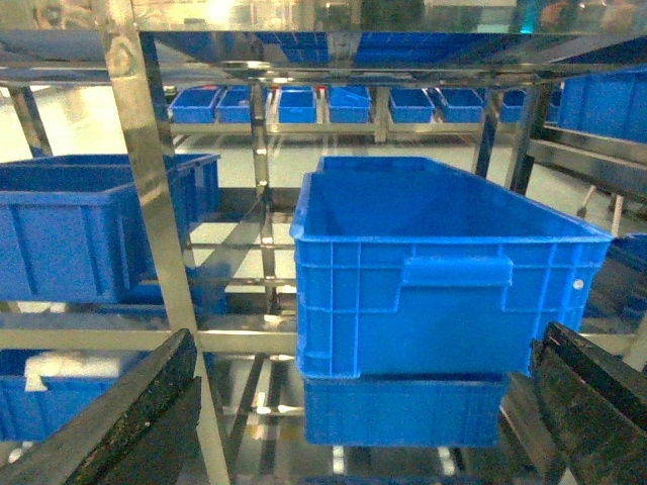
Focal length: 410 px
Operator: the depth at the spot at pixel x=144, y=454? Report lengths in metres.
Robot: Approximately 0.081 m
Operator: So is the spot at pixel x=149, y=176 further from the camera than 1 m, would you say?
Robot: No
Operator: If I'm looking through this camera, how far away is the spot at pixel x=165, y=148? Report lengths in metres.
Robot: Approximately 0.451 m
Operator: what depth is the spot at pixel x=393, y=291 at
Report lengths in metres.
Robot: Approximately 0.409 m
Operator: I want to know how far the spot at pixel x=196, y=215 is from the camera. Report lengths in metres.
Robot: Approximately 1.026 m
